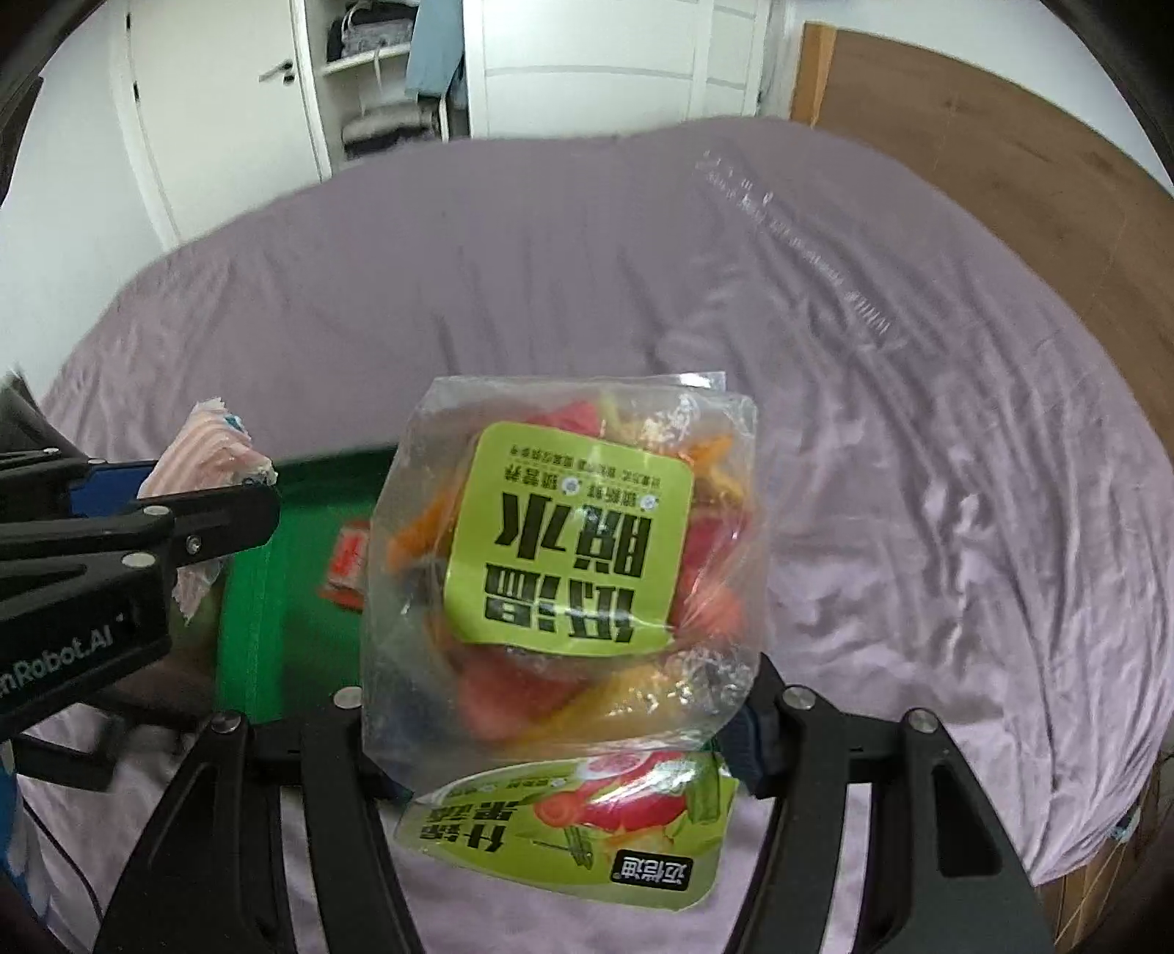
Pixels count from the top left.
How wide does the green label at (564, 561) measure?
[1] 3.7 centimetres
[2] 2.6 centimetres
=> [1] 3.7 centimetres
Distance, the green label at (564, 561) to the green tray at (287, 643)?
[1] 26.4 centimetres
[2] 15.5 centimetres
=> [1] 26.4 centimetres
